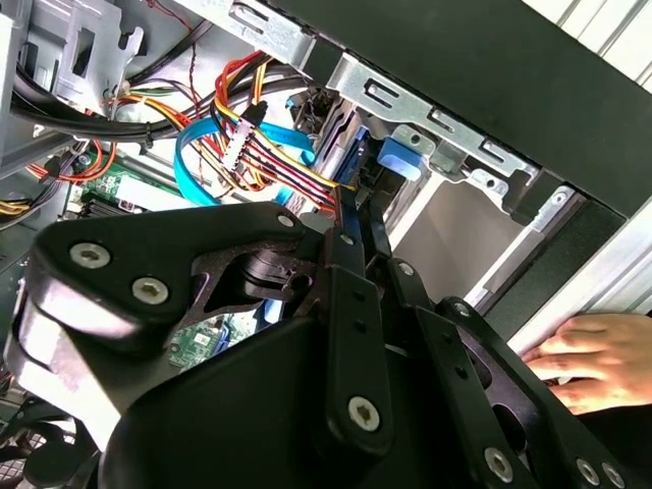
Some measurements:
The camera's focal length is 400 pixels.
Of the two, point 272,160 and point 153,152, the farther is point 153,152.
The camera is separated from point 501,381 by four inches.
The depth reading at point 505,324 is seven inches.
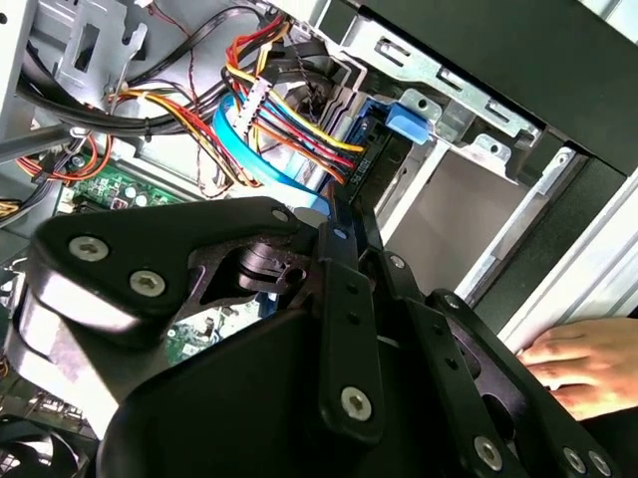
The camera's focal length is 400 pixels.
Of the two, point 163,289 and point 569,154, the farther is point 569,154.
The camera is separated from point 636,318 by sixteen inches.
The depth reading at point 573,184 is six inches.
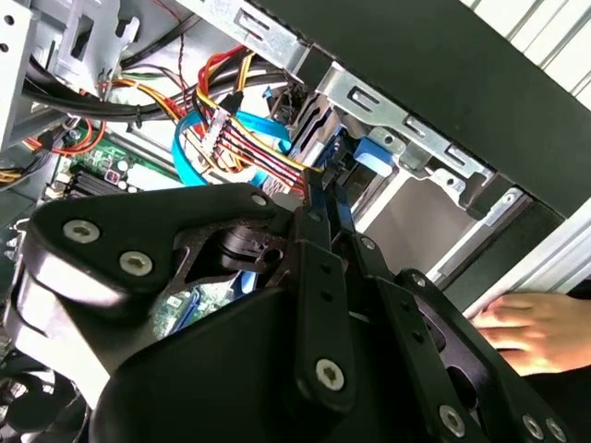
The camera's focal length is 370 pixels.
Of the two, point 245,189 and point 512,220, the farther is point 512,220.
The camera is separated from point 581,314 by fifteen inches.
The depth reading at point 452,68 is five inches.
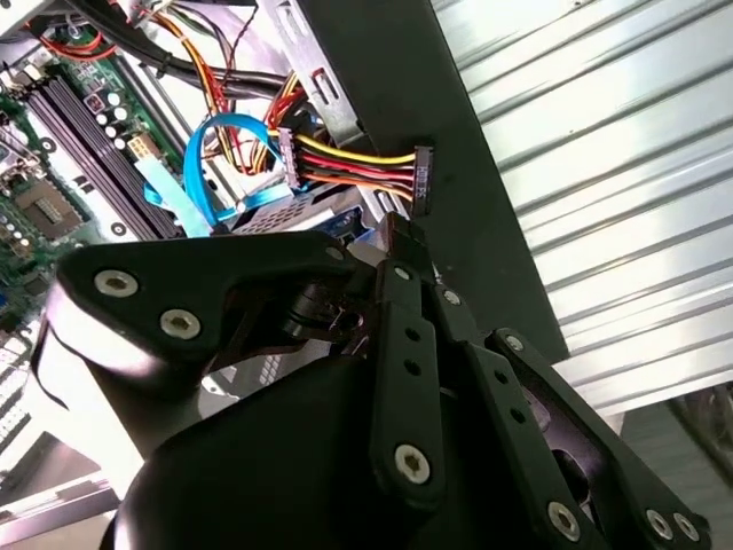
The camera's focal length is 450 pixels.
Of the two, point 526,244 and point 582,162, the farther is point 582,162.
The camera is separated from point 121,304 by three inches.
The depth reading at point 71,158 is thirteen inches.
